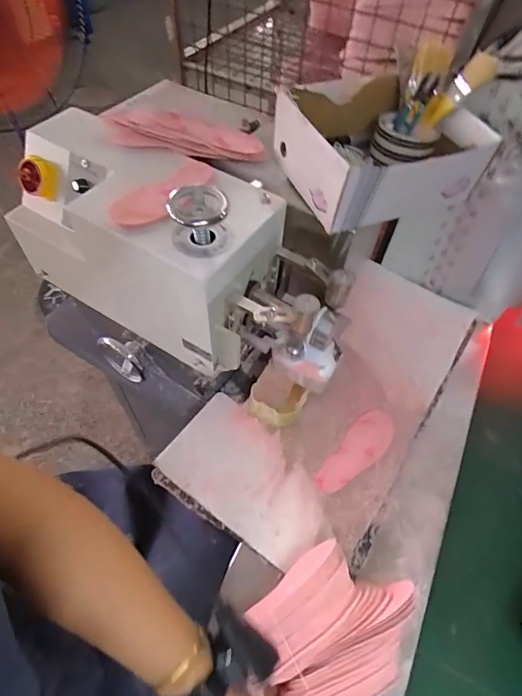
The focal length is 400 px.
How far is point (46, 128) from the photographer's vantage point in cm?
57.2

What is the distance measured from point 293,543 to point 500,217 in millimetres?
578

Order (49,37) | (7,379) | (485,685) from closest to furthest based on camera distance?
1. (485,685)
2. (49,37)
3. (7,379)

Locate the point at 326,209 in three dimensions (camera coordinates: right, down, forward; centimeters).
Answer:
(8.0, -16.9, 49.0)

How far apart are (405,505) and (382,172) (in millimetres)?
446

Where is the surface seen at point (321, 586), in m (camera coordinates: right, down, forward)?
(0.069, 0.274, 0.461)

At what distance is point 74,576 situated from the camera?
1.105 feet

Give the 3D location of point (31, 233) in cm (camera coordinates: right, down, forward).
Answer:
(-34.8, -17.4, 60.8)

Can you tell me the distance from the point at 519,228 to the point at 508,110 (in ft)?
0.579

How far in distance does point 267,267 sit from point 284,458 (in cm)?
28.2

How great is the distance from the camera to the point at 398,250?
76.1 cm

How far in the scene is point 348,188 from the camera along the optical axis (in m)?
0.450

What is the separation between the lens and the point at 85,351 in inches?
28.53

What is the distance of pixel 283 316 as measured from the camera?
1.557 ft

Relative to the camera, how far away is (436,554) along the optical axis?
546 mm

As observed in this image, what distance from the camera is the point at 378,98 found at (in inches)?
23.01

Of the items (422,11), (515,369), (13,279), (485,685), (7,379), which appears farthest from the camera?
(13,279)

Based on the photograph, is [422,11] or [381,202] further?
[422,11]

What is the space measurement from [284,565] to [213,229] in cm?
43.0

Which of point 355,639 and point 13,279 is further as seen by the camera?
point 13,279

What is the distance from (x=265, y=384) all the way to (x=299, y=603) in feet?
1.097

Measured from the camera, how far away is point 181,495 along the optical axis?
0.562 metres
